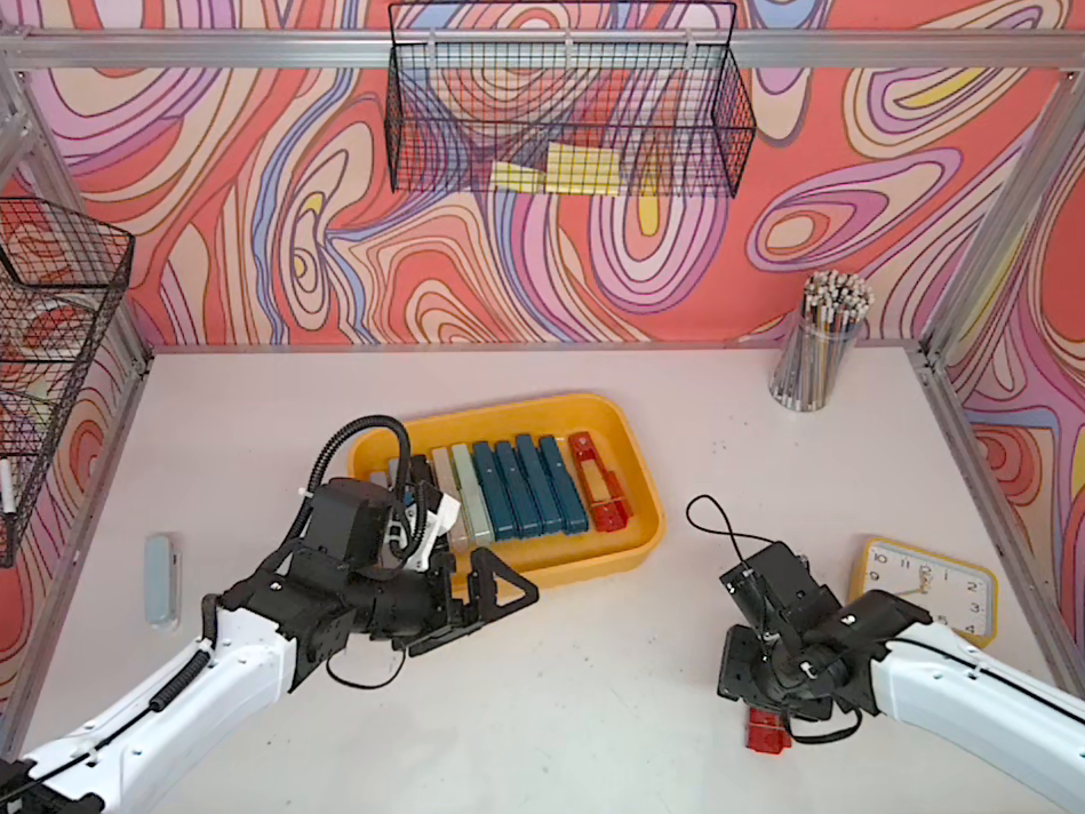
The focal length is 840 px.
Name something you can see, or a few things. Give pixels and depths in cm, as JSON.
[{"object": "yellow plastic storage tray", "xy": [622, 427], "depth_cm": 105.5}, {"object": "pencil holder cup with pencils", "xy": [835, 304], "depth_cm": 102.6}, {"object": "yellow item in back basket", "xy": [587, 170], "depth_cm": 94.0}]
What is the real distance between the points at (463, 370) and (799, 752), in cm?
69.0
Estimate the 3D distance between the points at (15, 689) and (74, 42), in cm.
72.6
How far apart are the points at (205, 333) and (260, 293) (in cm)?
12.5
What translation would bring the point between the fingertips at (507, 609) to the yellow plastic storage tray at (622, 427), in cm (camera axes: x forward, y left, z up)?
25.5, -14.7, 17.5
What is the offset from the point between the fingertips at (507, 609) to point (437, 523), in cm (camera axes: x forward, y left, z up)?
-2.1, 6.5, 8.5
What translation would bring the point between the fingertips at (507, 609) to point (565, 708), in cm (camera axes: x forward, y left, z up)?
9.0, -6.3, -12.4
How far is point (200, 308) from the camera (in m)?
1.209
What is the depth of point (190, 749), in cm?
50.5
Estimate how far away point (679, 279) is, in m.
1.190
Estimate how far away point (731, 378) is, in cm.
124.0
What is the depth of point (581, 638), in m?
0.939
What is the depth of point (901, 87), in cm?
97.7
